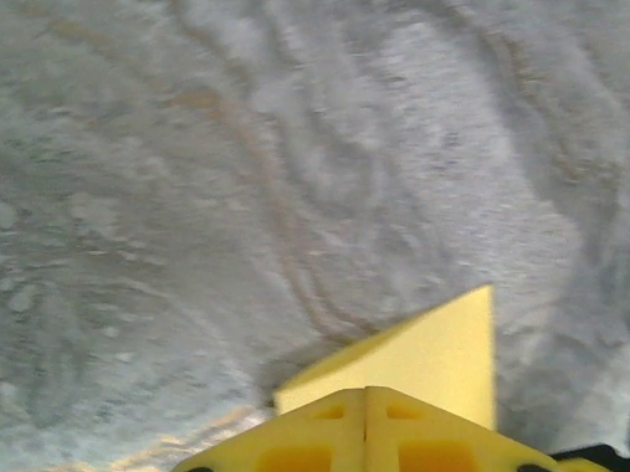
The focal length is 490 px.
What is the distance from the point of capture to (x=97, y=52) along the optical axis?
101mm

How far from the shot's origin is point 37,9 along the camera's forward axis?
9.5 centimetres

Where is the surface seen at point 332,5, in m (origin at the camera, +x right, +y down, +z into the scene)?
(0.005, -0.061, 0.129)

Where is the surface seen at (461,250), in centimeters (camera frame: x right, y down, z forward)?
(5.3, 0.5, 17.1)

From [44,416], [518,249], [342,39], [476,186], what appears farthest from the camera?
[518,249]

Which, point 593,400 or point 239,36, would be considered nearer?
point 239,36

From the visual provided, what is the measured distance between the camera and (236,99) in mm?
118

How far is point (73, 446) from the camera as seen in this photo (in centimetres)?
10.9

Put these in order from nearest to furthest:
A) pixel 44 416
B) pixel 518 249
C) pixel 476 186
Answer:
pixel 44 416, pixel 476 186, pixel 518 249

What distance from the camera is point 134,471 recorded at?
118mm

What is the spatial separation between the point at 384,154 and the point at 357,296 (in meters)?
0.04

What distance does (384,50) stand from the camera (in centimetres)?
14.0

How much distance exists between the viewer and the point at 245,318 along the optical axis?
128 mm

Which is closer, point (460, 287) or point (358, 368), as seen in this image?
point (358, 368)

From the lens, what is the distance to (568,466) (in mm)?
189

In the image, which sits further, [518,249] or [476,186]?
[518,249]

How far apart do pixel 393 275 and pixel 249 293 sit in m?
0.05

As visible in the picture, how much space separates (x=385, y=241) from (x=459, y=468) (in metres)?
0.09

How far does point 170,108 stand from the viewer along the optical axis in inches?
4.34

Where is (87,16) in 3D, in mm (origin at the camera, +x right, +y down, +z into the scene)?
(-45, -43, 99)

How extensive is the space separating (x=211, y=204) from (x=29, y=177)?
0.04 metres

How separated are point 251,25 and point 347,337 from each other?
0.296 ft
